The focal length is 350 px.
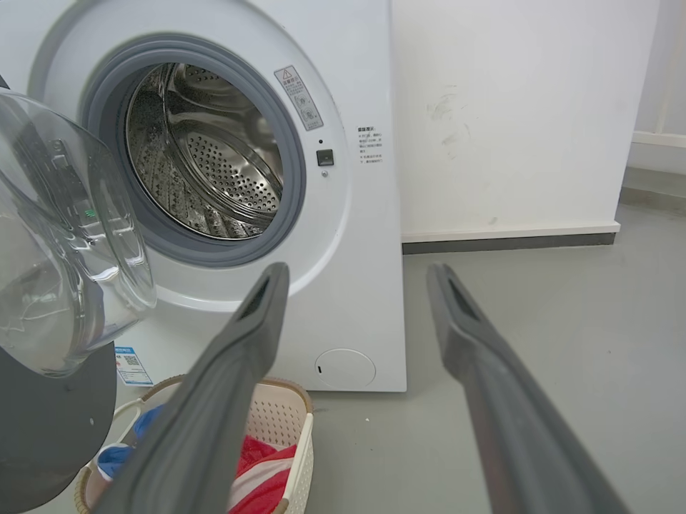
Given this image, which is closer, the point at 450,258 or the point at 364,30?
the point at 364,30

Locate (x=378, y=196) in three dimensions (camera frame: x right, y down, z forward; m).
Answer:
(0.048, -0.084, 0.487)

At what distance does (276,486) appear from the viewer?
0.53m

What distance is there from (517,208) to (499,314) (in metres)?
0.38

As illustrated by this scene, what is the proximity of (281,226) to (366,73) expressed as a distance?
0.25 meters

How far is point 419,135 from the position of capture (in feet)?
3.30

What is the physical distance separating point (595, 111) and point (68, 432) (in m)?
1.21

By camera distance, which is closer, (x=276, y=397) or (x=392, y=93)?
(x=392, y=93)

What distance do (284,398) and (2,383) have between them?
0.41 metres

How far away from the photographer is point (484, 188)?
3.463 feet

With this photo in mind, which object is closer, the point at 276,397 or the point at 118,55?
the point at 118,55

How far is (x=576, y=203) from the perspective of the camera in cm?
103.5

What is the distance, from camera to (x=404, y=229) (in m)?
1.15

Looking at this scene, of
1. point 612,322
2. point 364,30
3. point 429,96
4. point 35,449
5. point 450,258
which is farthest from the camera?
point 450,258

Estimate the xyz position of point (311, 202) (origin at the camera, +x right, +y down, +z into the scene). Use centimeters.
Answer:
(-4.8, -8.2, 52.6)

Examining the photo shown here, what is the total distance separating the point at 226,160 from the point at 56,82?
0.42m

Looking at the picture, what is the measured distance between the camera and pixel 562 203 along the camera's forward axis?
3.414 ft

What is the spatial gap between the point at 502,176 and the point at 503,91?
236 mm

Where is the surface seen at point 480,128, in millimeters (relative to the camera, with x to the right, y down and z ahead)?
(384, -362, 974)

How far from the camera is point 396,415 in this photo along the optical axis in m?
0.68

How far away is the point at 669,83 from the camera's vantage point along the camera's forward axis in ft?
4.02

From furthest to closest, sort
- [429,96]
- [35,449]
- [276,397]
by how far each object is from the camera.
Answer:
[429,96] → [276,397] → [35,449]

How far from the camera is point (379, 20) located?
38.5 centimetres
